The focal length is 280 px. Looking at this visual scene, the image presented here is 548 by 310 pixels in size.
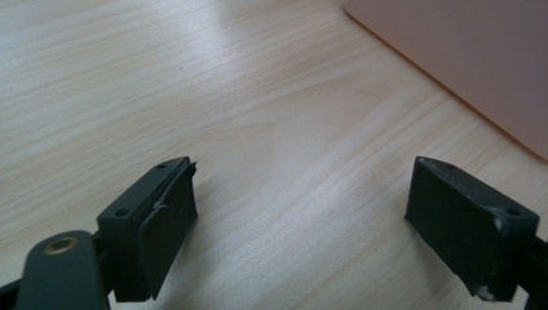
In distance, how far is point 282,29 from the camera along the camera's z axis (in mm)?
154

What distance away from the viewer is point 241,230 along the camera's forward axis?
0.331 ft

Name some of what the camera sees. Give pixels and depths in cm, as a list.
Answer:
- pink box wall (465, 58): 11.6 cm

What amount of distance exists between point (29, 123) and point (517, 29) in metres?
0.195

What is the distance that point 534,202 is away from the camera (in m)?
0.107

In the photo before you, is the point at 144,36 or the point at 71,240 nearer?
the point at 71,240

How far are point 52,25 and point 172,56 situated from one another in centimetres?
7.4

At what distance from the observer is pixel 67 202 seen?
10.5 cm

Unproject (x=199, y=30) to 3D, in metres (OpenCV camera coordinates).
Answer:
(-0.041, -0.068, 0.153)

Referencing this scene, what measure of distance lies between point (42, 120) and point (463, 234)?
0.162 m

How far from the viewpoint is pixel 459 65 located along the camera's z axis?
11.9 centimetres

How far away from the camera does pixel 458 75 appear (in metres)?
0.122

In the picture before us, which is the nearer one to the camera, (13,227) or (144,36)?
(13,227)

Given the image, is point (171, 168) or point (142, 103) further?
point (142, 103)

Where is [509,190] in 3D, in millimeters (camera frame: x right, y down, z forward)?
(93, 14, 110)

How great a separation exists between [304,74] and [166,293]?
0.109 m

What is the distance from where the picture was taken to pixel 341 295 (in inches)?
3.59

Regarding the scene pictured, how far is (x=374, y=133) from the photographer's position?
0.399 ft
